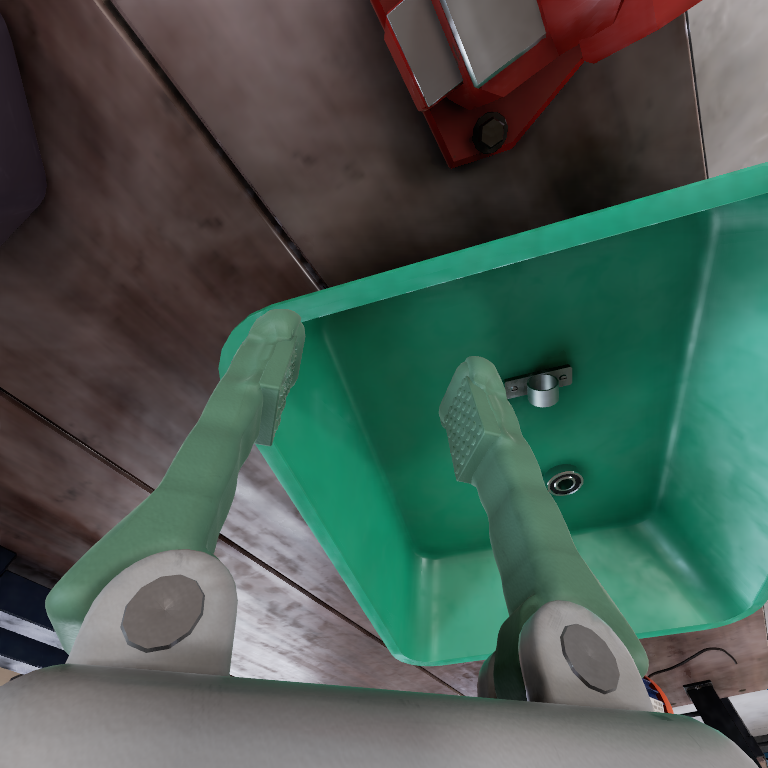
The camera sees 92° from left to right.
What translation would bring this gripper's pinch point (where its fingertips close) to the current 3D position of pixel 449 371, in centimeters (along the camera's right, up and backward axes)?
(6.2, 0.7, -20.0)

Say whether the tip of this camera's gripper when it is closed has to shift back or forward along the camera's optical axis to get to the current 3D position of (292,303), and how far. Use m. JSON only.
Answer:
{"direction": "forward", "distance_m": 0.045}

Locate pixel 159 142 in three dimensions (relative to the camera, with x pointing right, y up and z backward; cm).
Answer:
(-14.5, 15.6, -23.9)

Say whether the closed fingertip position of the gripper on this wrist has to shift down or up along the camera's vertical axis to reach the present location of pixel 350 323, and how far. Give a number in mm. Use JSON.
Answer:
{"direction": "up", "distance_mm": 46}

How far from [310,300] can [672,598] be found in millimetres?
500

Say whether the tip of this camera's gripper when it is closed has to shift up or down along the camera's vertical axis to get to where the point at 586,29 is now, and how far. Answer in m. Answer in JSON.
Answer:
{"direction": "up", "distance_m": 0.133}

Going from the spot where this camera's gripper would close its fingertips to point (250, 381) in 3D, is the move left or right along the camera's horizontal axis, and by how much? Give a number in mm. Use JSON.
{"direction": "left", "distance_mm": 31}

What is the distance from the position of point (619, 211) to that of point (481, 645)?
45.5 centimetres

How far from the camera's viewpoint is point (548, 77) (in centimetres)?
21.0

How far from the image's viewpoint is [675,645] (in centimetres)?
68.3

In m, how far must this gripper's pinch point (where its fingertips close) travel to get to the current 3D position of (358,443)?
0.231

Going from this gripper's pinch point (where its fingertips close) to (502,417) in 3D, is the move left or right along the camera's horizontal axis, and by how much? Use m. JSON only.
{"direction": "right", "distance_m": 0.039}

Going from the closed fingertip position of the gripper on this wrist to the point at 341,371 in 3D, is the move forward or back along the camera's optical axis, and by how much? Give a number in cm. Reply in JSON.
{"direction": "forward", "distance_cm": 19.6}

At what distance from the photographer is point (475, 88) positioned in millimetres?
162

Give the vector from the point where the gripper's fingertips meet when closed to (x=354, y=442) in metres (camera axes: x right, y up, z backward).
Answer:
(-0.025, -0.060, -0.213)

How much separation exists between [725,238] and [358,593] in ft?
1.324

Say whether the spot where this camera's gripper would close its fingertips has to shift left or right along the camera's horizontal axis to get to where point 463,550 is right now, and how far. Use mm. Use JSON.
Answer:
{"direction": "right", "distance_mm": 108}

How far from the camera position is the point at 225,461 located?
7.4cm

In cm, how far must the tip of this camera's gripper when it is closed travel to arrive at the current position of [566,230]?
10.9

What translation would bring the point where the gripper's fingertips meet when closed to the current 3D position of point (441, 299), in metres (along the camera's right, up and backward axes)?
(0.049, 0.063, -0.162)
